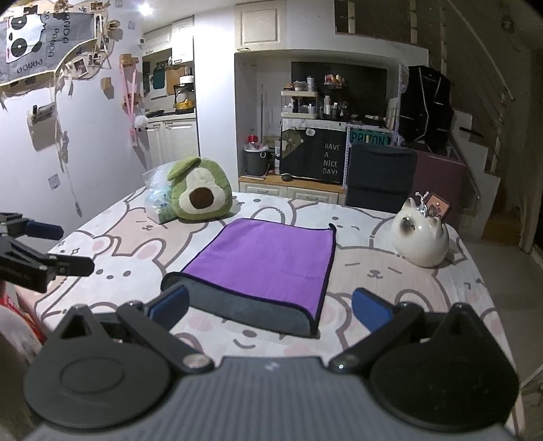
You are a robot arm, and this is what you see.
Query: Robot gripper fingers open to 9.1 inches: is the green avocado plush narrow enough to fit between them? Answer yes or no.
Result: Yes.
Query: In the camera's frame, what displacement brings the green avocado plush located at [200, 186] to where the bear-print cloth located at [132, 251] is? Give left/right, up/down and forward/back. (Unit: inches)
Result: Left 6.1 inches, down 7.0 inches and back 4.1 inches.
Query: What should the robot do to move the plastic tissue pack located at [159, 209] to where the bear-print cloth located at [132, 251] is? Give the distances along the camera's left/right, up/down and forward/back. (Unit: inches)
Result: Left 1.3 inches, down 4.5 inches and back 3.8 inches.
